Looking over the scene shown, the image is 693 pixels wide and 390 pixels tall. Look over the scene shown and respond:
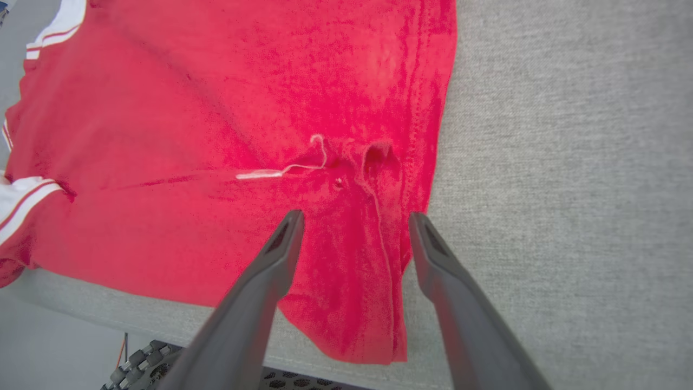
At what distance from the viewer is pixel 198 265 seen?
0.16 m

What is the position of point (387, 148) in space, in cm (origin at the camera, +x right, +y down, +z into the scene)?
(1.9, -2.1, 12.3)

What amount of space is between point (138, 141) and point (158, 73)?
4.9cm

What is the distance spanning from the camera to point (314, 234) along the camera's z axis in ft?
0.43

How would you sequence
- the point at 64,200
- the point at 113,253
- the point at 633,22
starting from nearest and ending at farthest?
the point at 633,22 → the point at 113,253 → the point at 64,200

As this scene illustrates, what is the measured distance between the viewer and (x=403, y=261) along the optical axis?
0.404ft

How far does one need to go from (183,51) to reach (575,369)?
0.26 m

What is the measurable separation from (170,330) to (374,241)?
6.19 inches

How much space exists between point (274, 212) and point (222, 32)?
0.398 feet

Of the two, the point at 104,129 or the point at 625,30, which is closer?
the point at 625,30

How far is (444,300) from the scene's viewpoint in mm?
74

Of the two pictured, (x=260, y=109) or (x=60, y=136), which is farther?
(x=60, y=136)

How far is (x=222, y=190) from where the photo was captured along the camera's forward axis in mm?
147

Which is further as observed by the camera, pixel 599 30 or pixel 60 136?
pixel 60 136

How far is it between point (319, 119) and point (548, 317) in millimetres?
133

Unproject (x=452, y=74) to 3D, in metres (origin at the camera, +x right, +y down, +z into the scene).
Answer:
(0.050, -0.055, 0.123)

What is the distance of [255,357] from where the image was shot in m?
0.07

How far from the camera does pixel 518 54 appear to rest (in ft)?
0.38

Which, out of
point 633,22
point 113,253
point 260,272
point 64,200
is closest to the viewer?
point 260,272

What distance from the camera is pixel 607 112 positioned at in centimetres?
10.3

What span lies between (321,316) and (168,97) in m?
0.17

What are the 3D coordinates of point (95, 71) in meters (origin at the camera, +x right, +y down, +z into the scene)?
(-0.199, -0.098, 0.203)

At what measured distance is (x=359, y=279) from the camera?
12.5 centimetres
